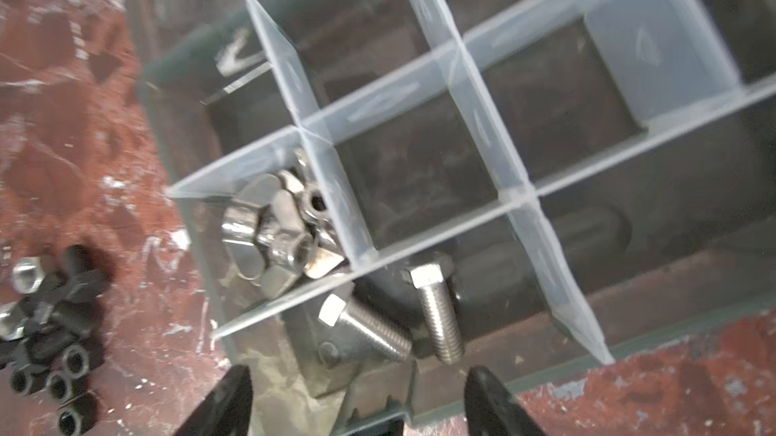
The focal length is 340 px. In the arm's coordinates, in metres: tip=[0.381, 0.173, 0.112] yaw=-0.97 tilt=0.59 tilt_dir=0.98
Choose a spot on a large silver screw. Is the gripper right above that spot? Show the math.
Large silver screw: pixel (428, 276)
Going straight down, the gripper lands at: (392, 296)
Gap right in the image ≈ 0.021 m
Gap up in the image ≈ 0.016 m
Image right, in the arm's axes = (cos(yaw), sin(yaw)) = (cos(-0.97), sin(-0.97)) = (0.565, -0.825)
Image up, in the arm's axes = (-sin(yaw), cos(yaw)) = (0.825, 0.565)
Move = gap right × image right + gap up × image up = 0.021 × (0.565, -0.825) + 0.016 × (0.825, 0.565) = (0.025, -0.008) m
Goal = tip + move = (0.381, 0.173) + (0.025, -0.008) = (0.406, 0.165) m
Length of the move = √(0.025² + (-0.008)²) = 0.026 m
Lined up (within 0.02 m)? 0.026 ≥ 0.02, so no
